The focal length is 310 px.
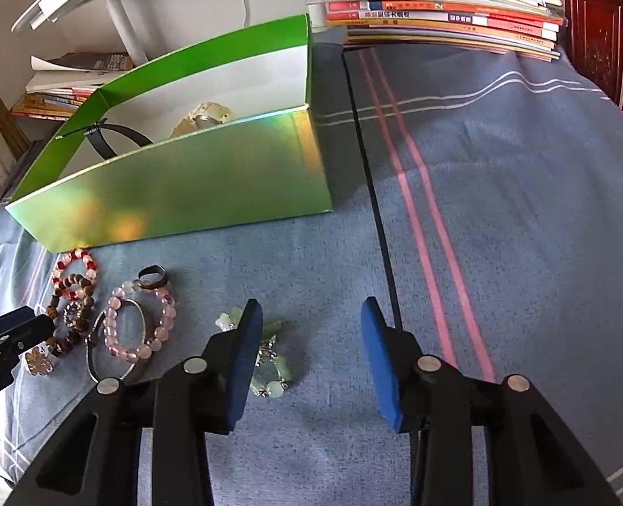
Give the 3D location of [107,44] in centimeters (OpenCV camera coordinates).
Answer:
(-44.7, -43.8, 43.7)

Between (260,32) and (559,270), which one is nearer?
(559,270)

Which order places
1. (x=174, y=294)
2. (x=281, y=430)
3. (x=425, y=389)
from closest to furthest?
(x=425, y=389)
(x=281, y=430)
(x=174, y=294)

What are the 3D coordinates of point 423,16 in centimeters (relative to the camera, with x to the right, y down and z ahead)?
(13.5, -28.0, 26.9)

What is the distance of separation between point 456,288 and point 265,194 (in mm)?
114

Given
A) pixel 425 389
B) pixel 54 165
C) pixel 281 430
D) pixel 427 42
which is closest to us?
pixel 425 389

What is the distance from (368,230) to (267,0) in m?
0.52

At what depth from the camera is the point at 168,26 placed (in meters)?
0.44

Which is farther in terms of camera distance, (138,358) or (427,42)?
(427,42)

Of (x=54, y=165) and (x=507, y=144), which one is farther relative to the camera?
(x=54, y=165)

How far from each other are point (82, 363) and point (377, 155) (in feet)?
0.84

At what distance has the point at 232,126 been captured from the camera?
13.0 cm

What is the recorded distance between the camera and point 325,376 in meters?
0.13

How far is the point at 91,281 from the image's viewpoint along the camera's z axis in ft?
0.64

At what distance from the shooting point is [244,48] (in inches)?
10.35

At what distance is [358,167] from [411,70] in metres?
0.15

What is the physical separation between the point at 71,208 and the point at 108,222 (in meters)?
0.03

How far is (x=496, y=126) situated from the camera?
0.19m

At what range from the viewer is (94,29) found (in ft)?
1.31

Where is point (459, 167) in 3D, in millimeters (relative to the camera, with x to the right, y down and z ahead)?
(98, -55, 181)

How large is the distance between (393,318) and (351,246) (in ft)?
0.16

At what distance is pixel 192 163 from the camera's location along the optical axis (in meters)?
0.15

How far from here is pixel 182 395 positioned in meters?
0.07
